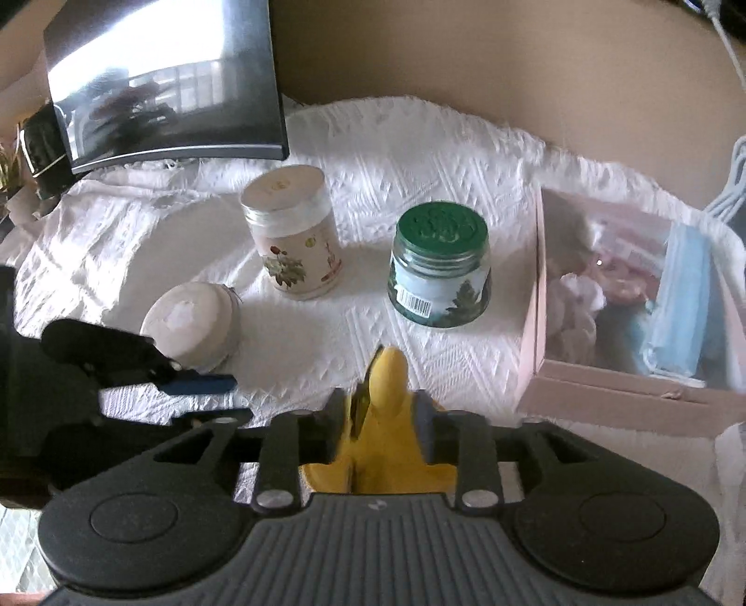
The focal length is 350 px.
Q1. Pushing the green-lidded jar at column 441, row 266 over toward the flowered jar at column 294, row 233: left or right, camera view?
A1. left

Q2. If a vertical crop line were drawn between the green-lidded jar at column 441, row 266 and the flowered jar at column 294, row 233, which side, left or right, should you keep to retain the flowered jar at column 294, row 233?
A2. left

